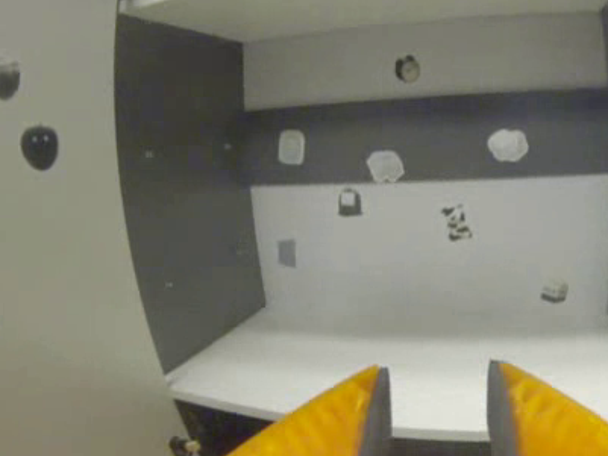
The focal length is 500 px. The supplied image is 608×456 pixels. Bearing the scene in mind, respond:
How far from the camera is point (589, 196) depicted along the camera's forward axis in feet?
1.639

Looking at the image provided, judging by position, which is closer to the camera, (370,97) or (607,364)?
(607,364)

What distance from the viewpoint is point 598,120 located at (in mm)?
474

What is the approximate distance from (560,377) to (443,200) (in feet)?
0.896

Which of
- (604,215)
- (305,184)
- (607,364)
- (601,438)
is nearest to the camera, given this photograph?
(601,438)

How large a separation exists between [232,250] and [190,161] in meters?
0.145

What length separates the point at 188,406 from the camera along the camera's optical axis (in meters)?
0.508

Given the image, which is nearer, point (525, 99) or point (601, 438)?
point (601, 438)

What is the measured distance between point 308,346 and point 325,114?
0.321 m

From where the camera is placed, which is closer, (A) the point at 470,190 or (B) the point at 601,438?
(B) the point at 601,438

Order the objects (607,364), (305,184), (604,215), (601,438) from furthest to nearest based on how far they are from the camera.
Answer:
(305,184)
(604,215)
(607,364)
(601,438)

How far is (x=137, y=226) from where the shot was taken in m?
0.469

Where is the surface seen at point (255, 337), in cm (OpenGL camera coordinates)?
(-6.6, -15.5, -60.0)

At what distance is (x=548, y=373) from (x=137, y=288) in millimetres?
416

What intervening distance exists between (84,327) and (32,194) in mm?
134

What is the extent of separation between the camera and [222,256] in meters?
0.598

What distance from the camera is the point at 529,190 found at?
0.523m

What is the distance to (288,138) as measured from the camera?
0.616 meters

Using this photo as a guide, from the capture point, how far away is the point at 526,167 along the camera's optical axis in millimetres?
518

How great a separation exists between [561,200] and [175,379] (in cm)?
50.3

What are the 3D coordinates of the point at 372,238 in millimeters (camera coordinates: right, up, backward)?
(85, -16, -607)

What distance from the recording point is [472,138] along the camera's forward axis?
0.533m

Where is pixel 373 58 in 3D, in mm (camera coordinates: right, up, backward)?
(79, 234, -552)
